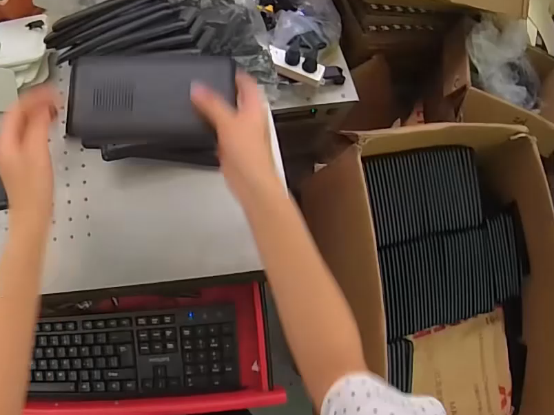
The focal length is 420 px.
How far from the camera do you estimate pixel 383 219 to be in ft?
2.61

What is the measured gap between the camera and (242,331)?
0.62 meters

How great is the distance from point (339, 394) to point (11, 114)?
0.38 metres

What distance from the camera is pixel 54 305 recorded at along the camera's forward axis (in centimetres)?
55.3

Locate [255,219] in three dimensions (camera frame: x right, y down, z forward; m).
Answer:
(-0.019, 0.011, 0.382)

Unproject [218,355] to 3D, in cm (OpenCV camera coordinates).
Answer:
(-7.6, 21.1, 57.9)

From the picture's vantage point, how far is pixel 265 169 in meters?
0.37

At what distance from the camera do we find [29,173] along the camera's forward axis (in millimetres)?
303

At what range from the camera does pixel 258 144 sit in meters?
0.37

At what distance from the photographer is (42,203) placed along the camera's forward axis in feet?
1.02

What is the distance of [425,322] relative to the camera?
32.54 inches

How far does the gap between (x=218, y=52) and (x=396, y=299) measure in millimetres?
561

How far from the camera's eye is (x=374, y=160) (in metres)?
0.80

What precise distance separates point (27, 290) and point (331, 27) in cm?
89.9

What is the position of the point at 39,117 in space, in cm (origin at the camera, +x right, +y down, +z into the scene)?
(-19.7, -8.2, 31.4)
